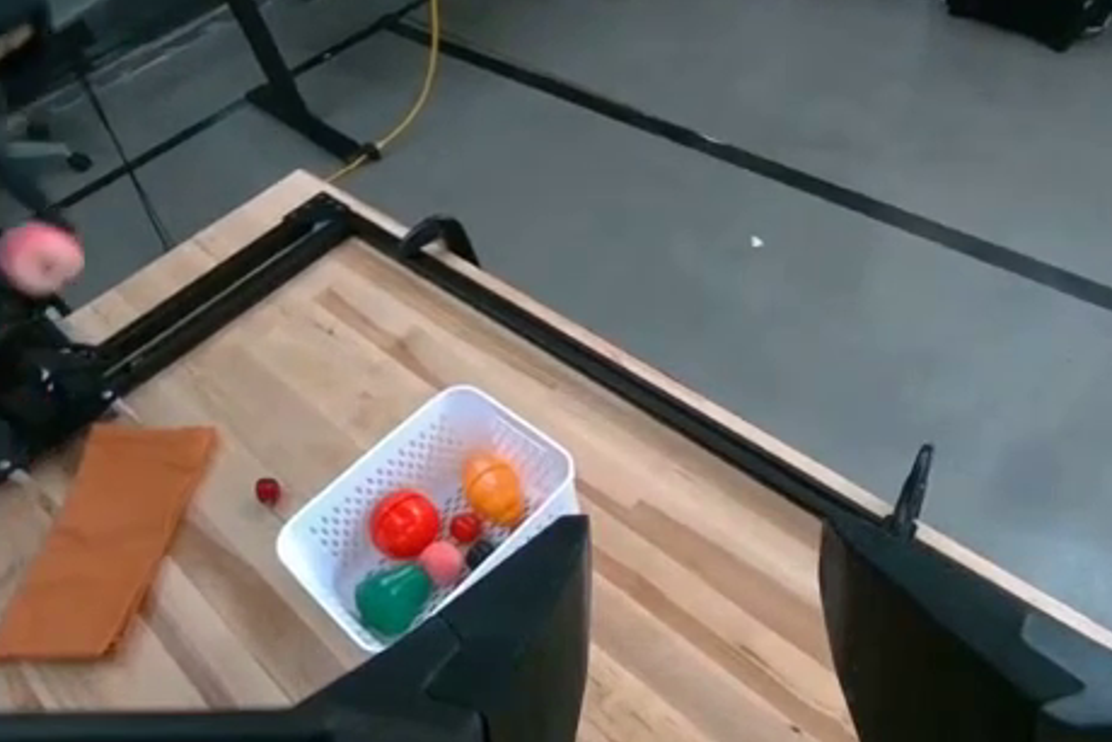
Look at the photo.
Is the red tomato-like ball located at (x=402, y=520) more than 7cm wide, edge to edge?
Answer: no
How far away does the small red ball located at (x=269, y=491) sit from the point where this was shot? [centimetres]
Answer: 69
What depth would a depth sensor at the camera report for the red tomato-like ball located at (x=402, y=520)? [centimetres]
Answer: 61
